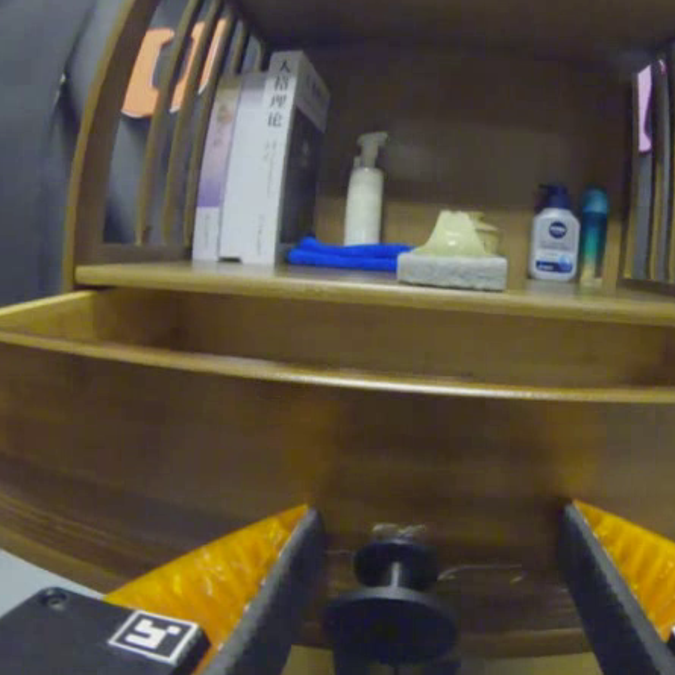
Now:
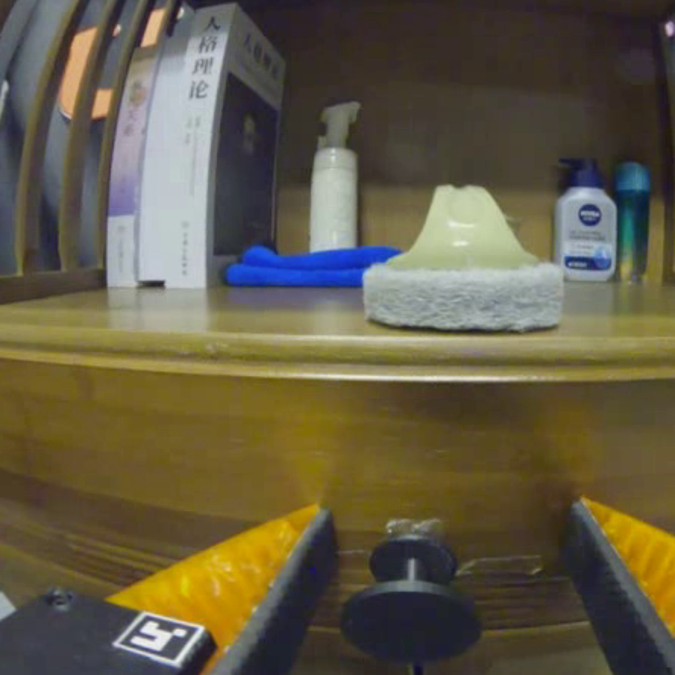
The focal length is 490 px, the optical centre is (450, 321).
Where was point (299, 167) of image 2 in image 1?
[338, 181]
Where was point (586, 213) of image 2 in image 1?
[555, 228]
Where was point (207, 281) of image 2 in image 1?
[274, 260]
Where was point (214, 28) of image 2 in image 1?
[286, 70]
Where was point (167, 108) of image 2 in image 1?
[249, 130]
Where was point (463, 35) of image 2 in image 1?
[473, 80]
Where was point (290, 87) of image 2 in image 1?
[333, 113]
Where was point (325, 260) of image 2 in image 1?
[360, 251]
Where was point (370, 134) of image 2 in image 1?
[394, 156]
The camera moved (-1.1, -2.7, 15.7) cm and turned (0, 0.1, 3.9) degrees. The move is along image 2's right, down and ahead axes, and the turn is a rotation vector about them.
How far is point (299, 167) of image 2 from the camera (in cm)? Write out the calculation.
Match in image 1: (338, 181)
Lens distortion: too large to triangulate
Depth ≈ 47.0 cm
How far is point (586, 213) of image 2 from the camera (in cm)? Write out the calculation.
Match in image 1: (555, 228)
Lens distortion: too large to triangulate
Depth ≈ 45.0 cm
